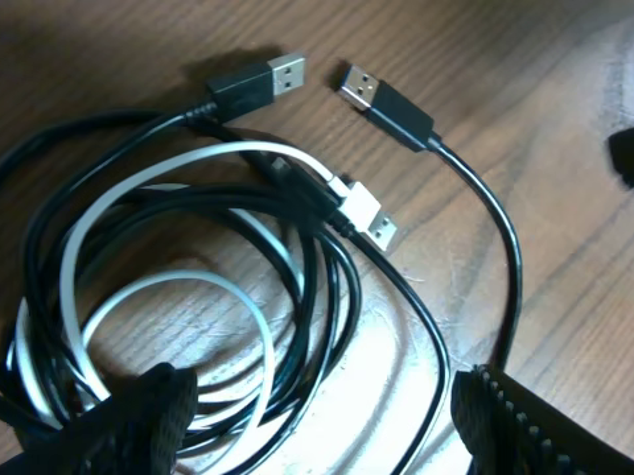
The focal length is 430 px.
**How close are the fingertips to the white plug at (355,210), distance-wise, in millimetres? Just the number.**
76

